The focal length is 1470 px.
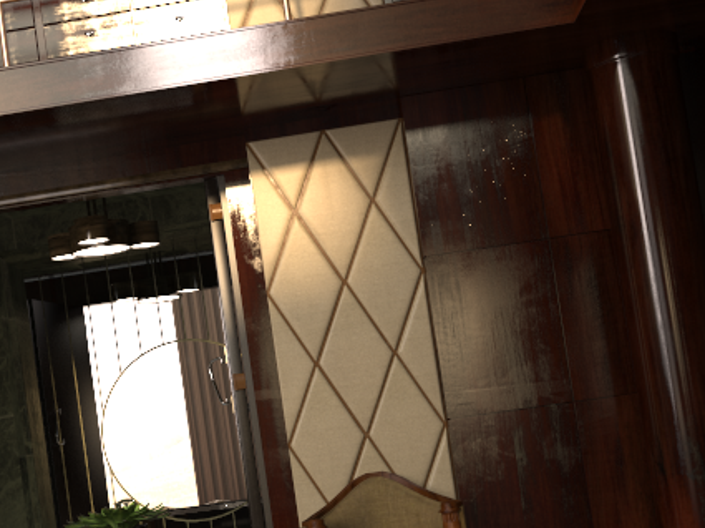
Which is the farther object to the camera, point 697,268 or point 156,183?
point 156,183

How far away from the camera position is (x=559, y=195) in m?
5.58

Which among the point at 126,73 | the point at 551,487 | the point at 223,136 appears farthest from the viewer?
the point at 223,136

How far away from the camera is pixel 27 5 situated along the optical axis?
230 inches

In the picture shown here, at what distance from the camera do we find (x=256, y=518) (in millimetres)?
5695

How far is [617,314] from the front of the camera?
18.2ft

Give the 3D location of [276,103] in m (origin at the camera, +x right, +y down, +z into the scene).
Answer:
(-0.28, -0.58, 5.42)

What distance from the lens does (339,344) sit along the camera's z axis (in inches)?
220

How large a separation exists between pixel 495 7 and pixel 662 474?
5.51 feet

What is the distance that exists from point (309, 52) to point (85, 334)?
9.89 ft

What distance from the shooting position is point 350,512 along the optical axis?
17.6 ft

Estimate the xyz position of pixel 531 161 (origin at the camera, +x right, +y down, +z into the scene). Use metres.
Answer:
(0.66, -0.37, 5.61)

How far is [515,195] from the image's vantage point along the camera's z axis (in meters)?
5.59

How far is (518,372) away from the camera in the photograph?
18.0ft

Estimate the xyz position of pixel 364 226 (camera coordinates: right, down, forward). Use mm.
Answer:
(41, -140, 5674)

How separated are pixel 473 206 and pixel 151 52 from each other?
4.48 ft

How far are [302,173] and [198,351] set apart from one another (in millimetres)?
2084

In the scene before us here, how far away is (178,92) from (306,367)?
1.20 meters

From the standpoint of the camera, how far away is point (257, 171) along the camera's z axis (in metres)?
5.69

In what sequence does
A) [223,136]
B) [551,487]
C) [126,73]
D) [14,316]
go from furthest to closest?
[14,316] → [223,136] → [551,487] → [126,73]

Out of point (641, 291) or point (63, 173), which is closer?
point (641, 291)

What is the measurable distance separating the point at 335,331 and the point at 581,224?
0.98 metres
